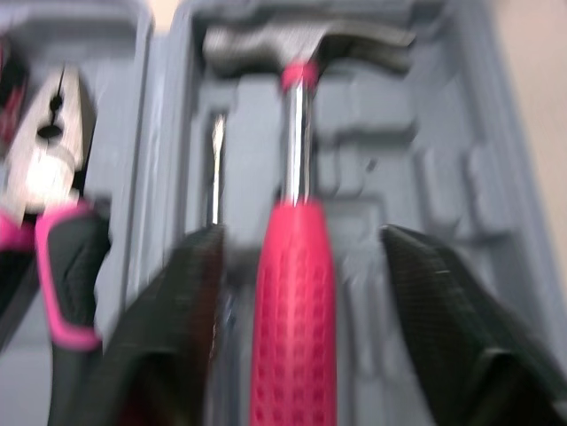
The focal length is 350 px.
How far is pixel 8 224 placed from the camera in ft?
0.35

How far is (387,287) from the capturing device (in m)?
0.11

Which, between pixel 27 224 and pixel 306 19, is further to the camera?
pixel 306 19

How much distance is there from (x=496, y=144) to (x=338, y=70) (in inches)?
2.39

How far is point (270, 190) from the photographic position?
114mm

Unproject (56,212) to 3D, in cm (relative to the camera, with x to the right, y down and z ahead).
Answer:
(-7.2, 0.0, 10.9)

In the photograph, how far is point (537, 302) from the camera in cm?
9.9

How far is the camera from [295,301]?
0.318 ft

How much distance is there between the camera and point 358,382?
0.322 feet

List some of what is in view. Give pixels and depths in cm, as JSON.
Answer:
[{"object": "pink handle", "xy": [292, 320], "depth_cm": 9.5}]

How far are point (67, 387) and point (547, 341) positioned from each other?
0.452 feet

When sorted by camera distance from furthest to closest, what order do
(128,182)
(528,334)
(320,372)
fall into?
(128,182), (320,372), (528,334)

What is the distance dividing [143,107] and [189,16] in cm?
3.8

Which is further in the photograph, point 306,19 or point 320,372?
point 306,19

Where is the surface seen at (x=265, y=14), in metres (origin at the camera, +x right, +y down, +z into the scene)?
(-0.007, -0.077, 0.134)

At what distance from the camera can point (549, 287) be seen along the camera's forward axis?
9.9 centimetres

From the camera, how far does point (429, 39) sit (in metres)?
0.13

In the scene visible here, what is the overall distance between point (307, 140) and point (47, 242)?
0.289 ft
